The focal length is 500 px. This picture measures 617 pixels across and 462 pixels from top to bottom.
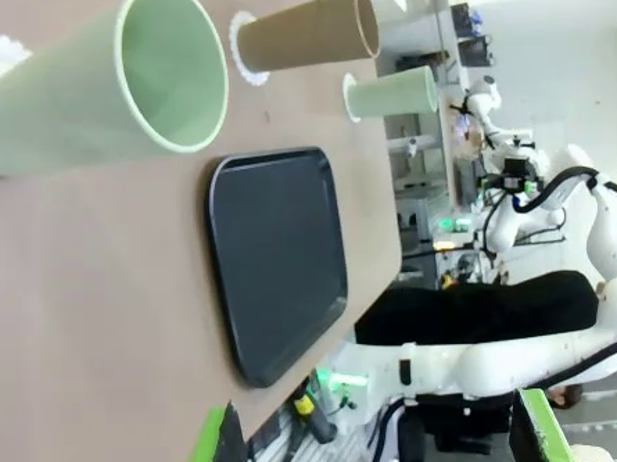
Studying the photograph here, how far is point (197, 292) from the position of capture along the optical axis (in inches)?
19.27

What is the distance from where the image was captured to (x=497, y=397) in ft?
2.99

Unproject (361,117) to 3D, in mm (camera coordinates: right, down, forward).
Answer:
(99, -218, 950)

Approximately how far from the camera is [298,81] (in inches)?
29.25

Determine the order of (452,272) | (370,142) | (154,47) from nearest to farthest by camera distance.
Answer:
1. (154,47)
2. (370,142)
3. (452,272)

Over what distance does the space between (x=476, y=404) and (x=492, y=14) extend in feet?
13.47

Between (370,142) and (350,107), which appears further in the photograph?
(370,142)

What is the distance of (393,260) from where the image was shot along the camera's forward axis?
1.14 m

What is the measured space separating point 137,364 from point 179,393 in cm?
6.2

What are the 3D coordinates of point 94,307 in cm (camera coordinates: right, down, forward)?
(-16.6, 5.8, 36.7)

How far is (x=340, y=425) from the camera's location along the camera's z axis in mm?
1073

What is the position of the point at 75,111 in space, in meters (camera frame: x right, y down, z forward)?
(-0.110, -0.055, 0.216)

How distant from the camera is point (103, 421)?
35.5 centimetres

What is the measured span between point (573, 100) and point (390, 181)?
4.37 m

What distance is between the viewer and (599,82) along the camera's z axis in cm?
436.8

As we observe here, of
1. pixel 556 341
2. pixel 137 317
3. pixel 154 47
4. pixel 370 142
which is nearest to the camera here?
pixel 154 47

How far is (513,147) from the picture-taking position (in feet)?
3.59

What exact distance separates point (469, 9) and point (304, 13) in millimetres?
3111

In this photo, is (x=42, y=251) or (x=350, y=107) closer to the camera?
(x=42, y=251)

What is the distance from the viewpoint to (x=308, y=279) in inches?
28.11

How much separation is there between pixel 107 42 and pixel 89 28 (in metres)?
0.02

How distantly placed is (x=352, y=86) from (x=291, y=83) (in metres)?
0.25

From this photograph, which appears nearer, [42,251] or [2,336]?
[2,336]
